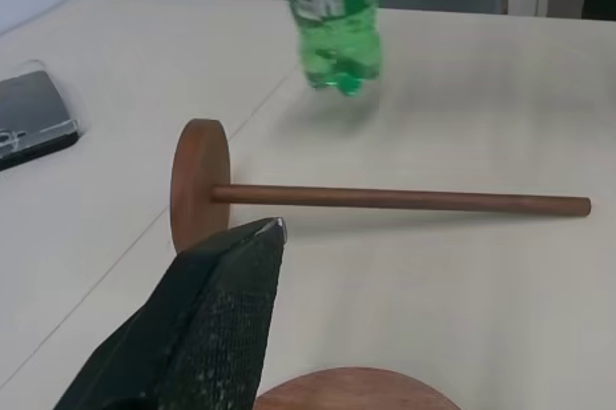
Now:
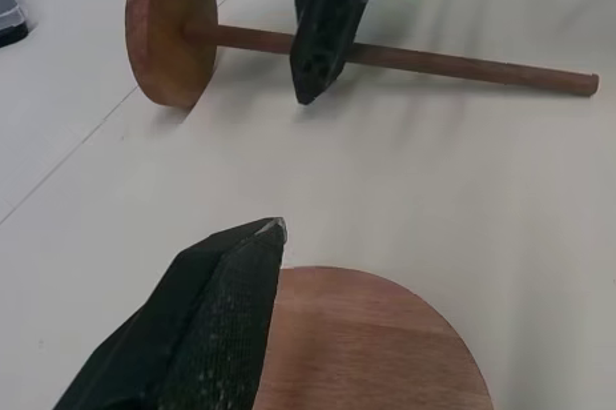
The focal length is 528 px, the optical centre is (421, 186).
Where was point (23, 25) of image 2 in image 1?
[74, 133]
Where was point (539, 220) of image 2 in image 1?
[541, 322]
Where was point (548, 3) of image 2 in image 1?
[541, 119]
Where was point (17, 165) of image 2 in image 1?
[72, 266]
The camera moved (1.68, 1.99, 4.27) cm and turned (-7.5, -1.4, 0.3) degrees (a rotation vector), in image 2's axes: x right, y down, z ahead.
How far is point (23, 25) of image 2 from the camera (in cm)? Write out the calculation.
Same point in image 1: (74, 133)
Lens distortion: too large to triangulate
Depth by eye ≈ 39.0 cm
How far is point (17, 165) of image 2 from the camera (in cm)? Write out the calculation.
Same point in image 1: (72, 266)
Lens distortion: too large to triangulate
Depth by eye ≈ 29.4 cm
